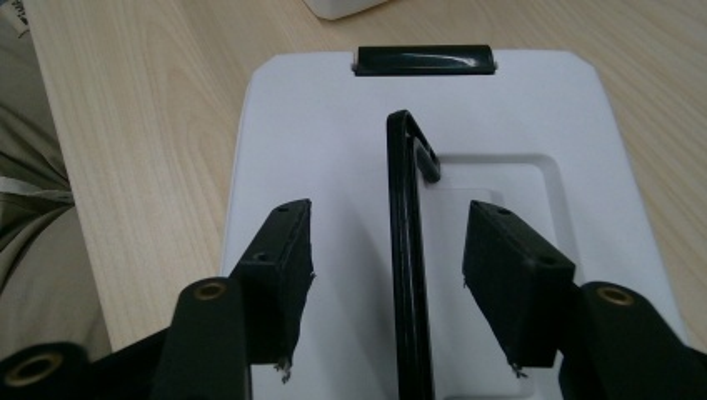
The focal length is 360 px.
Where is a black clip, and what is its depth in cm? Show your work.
Position in the image: (424, 59)
Endpoints: (356, 60), (492, 60)
Apparent size = 492 - 356 = 136 px
True size ~ 6.6 cm
Depth = focal length * true size / apparent size = 360 * 6.6 / 136 = 17.5 cm
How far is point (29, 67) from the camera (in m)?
0.322
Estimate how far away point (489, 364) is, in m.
0.127
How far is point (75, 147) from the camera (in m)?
0.198
